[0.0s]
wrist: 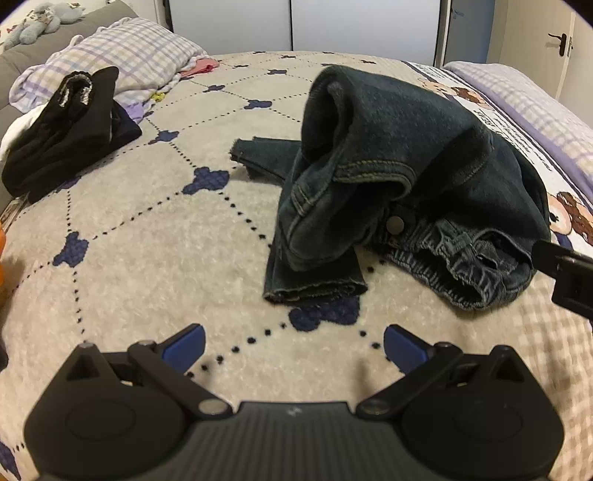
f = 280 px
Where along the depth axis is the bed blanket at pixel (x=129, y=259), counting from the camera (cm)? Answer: 25.5
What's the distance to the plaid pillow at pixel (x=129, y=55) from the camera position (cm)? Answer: 52.6
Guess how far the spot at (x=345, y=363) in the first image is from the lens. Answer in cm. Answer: 18.9
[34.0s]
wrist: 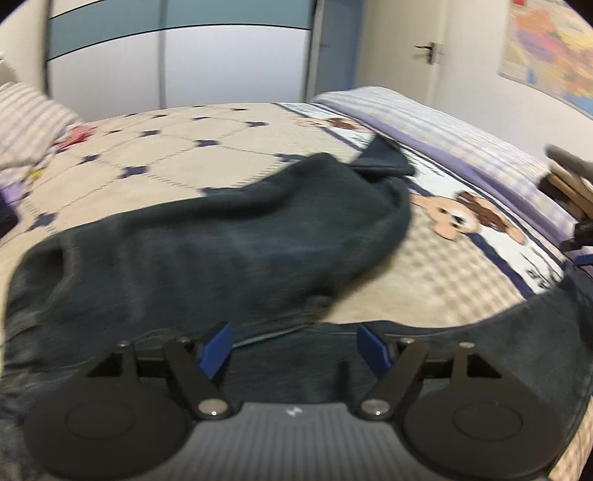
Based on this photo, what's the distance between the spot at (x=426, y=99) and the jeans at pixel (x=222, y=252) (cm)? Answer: 207.6
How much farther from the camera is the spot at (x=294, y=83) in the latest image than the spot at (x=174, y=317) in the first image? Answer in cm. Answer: 126.9
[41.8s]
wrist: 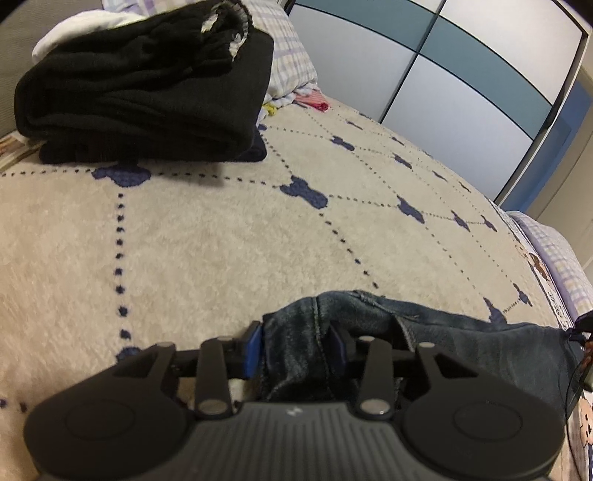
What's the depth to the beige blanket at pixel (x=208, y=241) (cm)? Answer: 20.5
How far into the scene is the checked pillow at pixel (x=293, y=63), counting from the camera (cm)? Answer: 58.7
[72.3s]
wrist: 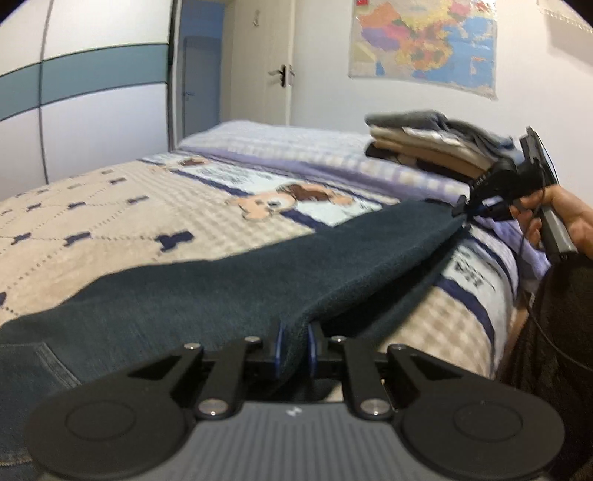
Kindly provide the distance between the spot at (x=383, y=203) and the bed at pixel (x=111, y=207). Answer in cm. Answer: 59.9
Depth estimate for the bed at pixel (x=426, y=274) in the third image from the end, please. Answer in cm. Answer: 28.9
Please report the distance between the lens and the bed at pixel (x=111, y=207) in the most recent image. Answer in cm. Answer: 52.5
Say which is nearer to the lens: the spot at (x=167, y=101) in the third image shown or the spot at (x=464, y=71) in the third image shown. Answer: spot at (x=167, y=101) in the third image shown
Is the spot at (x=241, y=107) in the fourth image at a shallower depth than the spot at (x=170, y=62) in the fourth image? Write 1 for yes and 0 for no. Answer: 0
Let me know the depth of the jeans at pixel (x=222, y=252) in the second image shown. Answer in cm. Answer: 22.2
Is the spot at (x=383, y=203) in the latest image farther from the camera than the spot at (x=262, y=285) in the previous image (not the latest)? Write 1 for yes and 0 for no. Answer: 1
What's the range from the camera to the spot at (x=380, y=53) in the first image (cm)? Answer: 123.1
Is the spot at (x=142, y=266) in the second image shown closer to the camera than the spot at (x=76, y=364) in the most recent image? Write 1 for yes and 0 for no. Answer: 0
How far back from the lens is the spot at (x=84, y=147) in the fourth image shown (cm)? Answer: 121.4
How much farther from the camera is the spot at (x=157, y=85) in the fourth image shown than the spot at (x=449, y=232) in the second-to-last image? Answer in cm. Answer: 93.0
